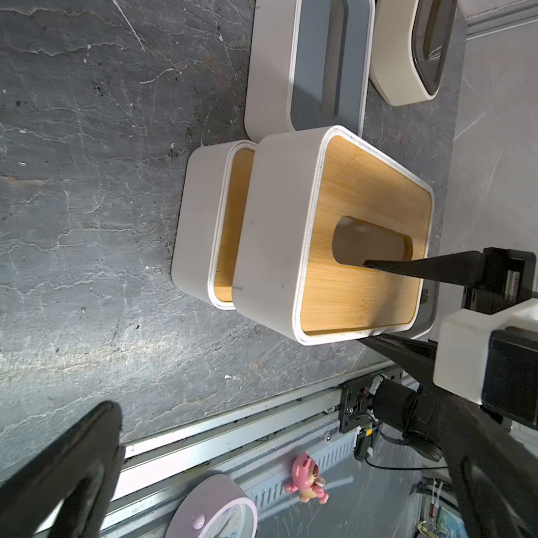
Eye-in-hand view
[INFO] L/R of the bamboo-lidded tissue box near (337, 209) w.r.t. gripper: right
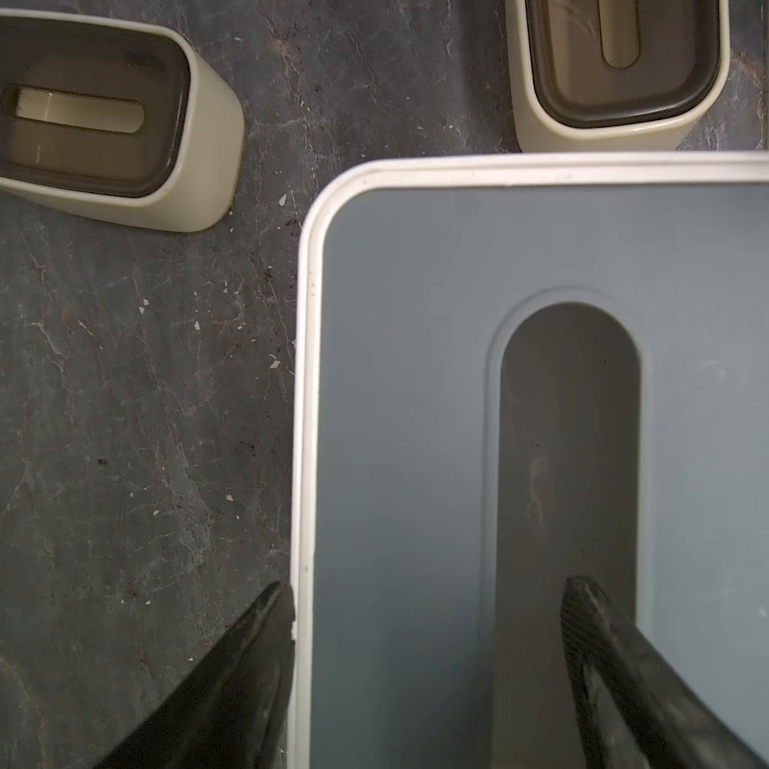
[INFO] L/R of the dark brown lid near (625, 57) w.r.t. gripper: right
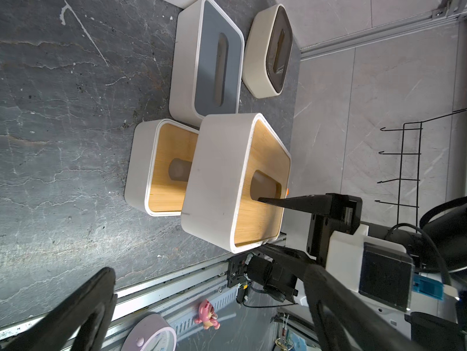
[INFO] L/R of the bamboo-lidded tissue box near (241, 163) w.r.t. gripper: right
